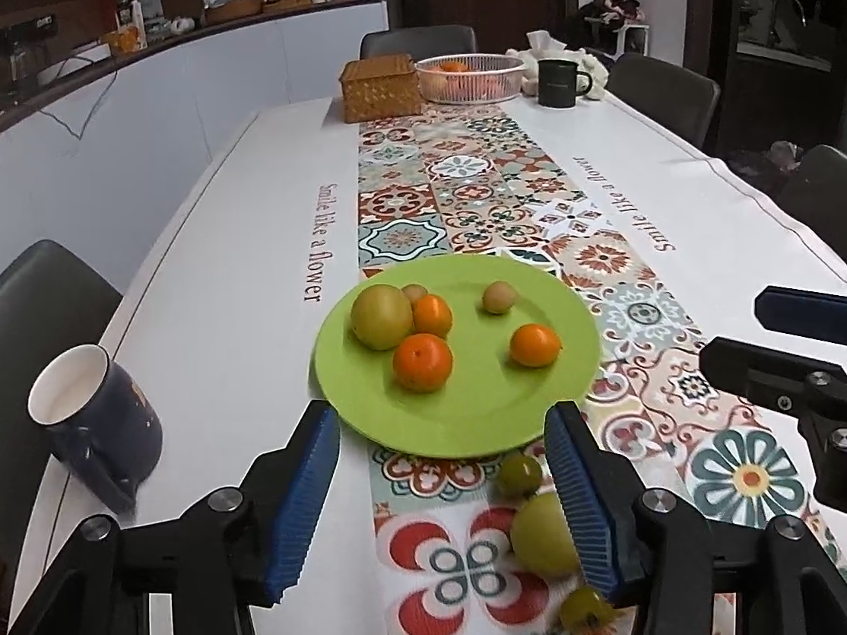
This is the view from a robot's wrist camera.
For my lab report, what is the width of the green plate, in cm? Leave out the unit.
21.1
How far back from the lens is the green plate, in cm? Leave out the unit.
31.6
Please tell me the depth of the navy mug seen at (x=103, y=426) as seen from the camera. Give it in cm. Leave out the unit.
23.5
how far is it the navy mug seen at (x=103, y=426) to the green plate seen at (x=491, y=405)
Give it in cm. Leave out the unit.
26.6
